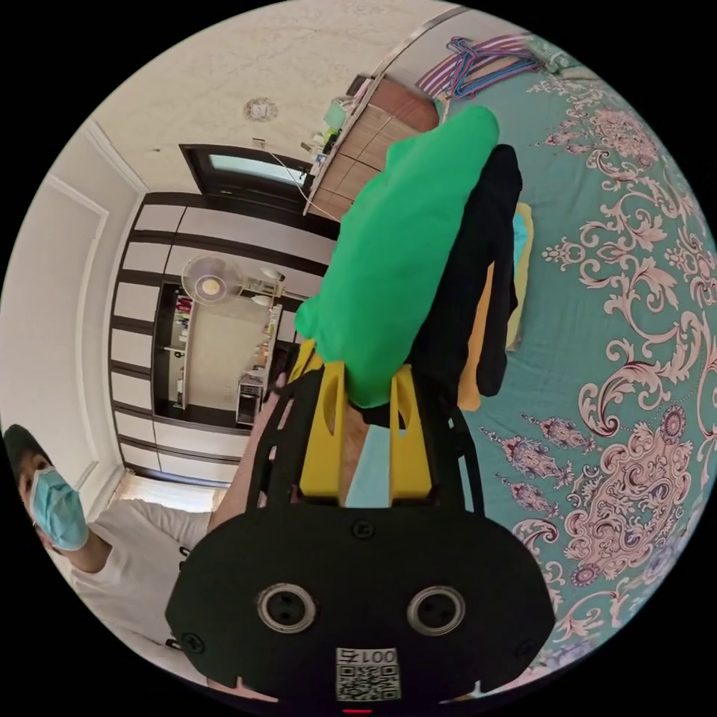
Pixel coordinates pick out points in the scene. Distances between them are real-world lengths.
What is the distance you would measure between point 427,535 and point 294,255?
2.621m

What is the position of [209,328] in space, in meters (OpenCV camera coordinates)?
(-1.979, -0.484, 2.308)

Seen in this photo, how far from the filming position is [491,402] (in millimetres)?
336

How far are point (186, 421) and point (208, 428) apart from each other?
315mm

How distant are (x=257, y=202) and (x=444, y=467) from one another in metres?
2.775

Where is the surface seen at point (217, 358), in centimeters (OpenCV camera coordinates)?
(-192.7, -9.8, 244.7)

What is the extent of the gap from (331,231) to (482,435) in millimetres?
2681

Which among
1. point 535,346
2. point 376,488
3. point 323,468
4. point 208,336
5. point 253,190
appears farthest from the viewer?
point 208,336

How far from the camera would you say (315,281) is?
235.2 cm

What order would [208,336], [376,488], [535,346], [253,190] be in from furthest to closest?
[208,336], [253,190], [376,488], [535,346]

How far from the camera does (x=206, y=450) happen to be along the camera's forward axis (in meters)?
2.220

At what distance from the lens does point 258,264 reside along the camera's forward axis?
2.027 metres

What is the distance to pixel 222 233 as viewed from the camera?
1775 millimetres

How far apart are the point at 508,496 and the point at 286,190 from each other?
272.3 cm

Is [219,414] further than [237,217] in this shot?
Yes

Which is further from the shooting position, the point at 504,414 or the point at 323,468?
the point at 504,414

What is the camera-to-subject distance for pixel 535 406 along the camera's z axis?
261 mm

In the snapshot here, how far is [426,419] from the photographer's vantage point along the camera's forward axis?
0.266 ft

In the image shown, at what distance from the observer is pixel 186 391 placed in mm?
2270

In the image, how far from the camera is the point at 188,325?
6.982 feet

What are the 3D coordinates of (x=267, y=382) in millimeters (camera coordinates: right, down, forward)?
(-1163, 204, 2443)

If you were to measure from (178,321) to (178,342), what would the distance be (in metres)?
0.275

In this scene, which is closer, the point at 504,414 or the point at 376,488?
the point at 504,414
